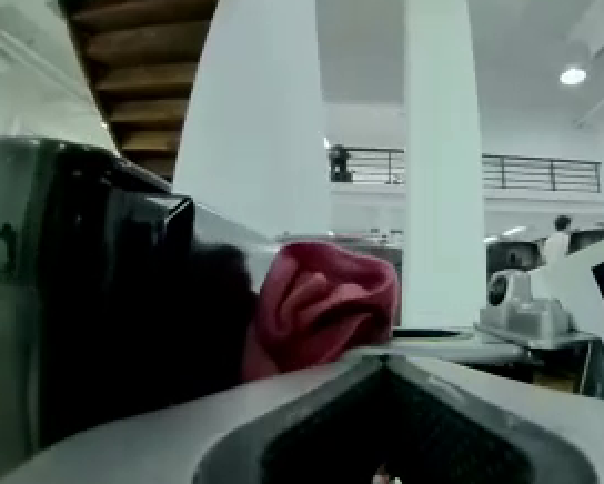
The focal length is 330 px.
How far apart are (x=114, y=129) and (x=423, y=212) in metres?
2.758

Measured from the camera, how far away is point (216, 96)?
140.1 cm

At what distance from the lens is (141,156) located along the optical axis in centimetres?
288.6

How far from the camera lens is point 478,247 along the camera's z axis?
0.857 m

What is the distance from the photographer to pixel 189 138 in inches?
53.50

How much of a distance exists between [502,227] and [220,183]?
21.479 ft

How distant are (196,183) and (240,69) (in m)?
0.691

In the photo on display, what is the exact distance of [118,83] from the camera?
2.353 meters

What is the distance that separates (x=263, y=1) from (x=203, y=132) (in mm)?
1025

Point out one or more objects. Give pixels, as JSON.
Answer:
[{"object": "cloth", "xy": [320, 305]}, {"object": "dark fridge", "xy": [114, 300]}]

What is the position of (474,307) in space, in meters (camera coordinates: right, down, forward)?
(0.467, 0.194, 0.848)

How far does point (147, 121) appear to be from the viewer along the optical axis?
255.1cm

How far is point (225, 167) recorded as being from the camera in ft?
5.190

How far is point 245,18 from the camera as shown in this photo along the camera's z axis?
1535mm

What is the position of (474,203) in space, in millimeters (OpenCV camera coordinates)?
(490, -105, 870)
